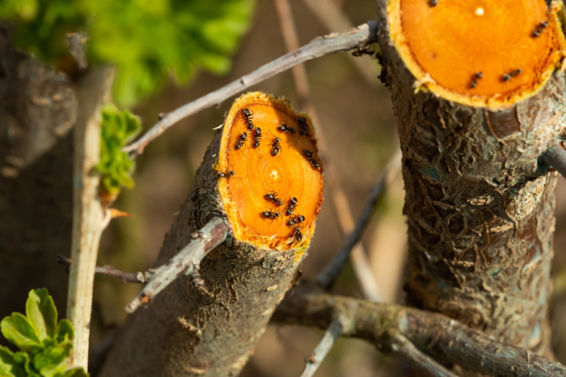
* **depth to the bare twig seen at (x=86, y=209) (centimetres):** 17.8
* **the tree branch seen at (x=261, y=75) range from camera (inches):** 6.0
